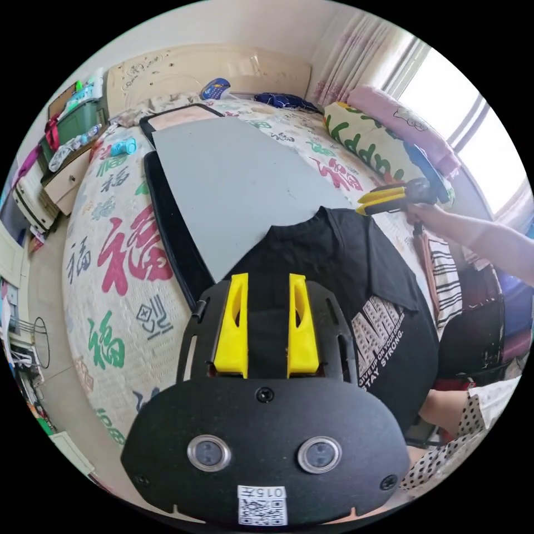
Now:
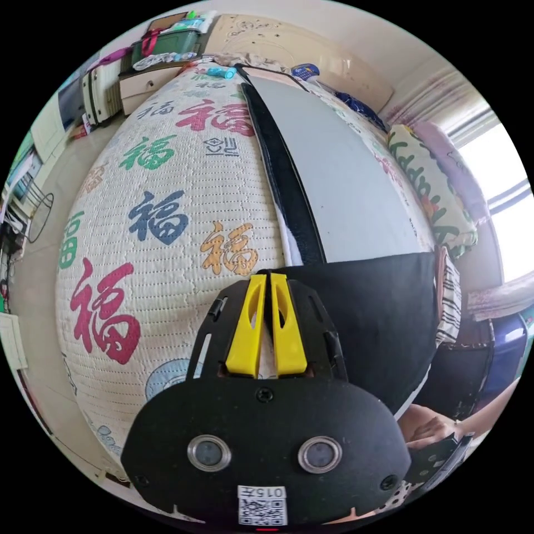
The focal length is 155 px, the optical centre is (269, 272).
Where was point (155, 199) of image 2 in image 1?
[146, 399]
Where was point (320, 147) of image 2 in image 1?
[251, 232]
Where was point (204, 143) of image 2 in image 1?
[138, 318]
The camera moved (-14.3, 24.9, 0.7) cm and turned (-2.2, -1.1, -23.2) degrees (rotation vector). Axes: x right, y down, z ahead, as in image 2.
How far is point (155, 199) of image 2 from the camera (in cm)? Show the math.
Match in image 1: (146, 399)
Lens distortion: too large to triangulate
Depth ≈ 19.5 cm
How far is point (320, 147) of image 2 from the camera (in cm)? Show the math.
Match in image 1: (251, 232)
Lens distortion: too large to triangulate
Depth ≈ 35.6 cm
